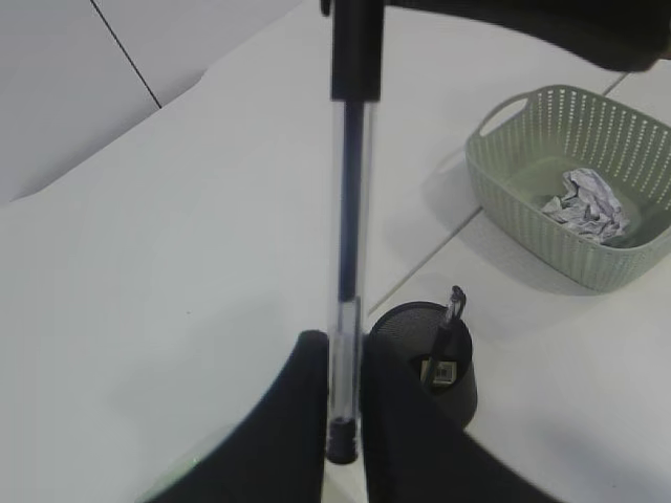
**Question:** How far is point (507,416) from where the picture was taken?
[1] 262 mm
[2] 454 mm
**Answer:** 2

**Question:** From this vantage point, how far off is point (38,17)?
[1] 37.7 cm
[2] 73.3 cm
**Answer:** 2

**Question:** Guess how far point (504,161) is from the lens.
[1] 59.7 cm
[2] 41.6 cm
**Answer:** 1

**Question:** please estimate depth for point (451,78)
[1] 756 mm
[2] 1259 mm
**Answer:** 1

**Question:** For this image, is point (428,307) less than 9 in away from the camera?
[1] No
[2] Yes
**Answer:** 1

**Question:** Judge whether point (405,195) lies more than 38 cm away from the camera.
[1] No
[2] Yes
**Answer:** 2

